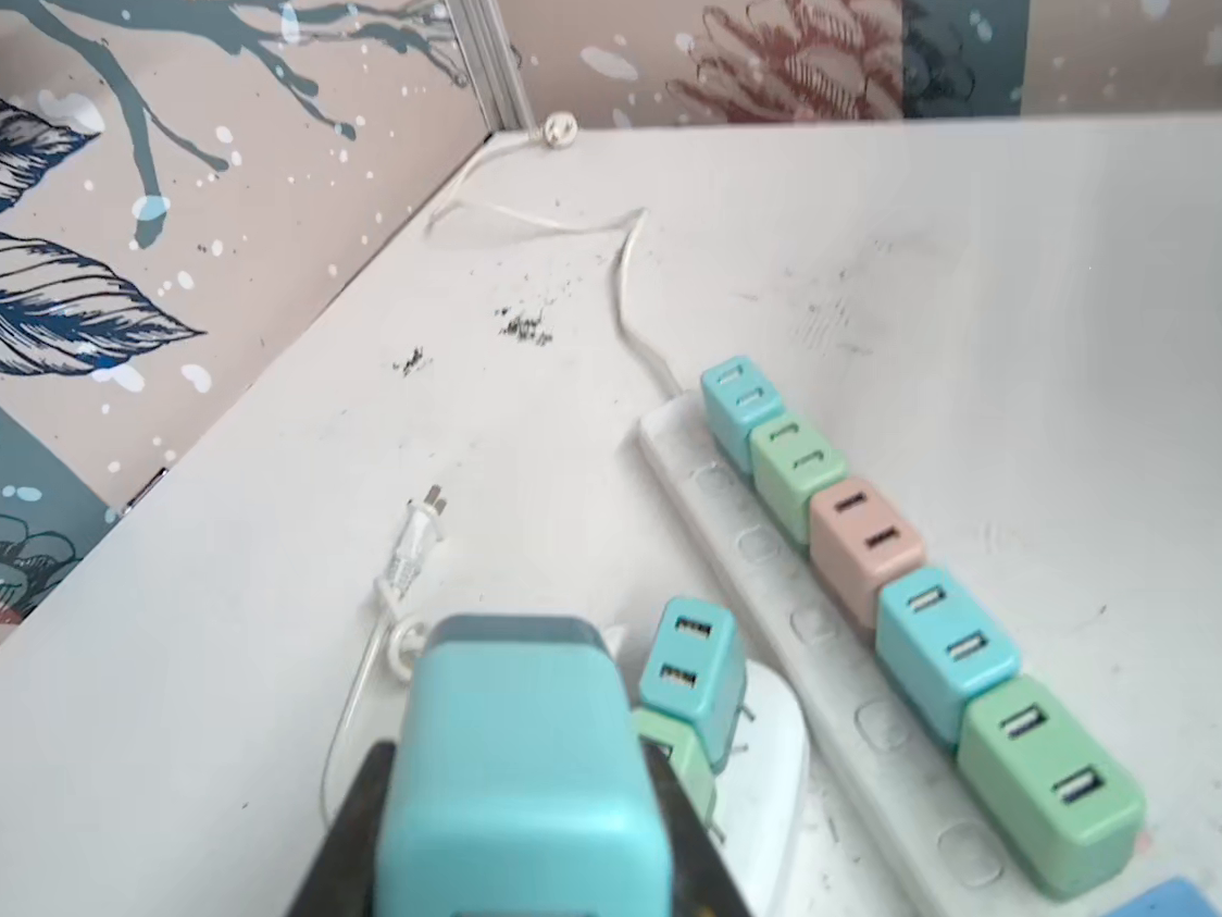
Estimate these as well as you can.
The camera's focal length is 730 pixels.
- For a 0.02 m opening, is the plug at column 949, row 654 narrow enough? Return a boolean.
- False
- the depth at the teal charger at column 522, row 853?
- I'd say 0.064 m.
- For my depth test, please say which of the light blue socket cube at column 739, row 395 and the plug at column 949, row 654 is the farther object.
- I think the light blue socket cube.
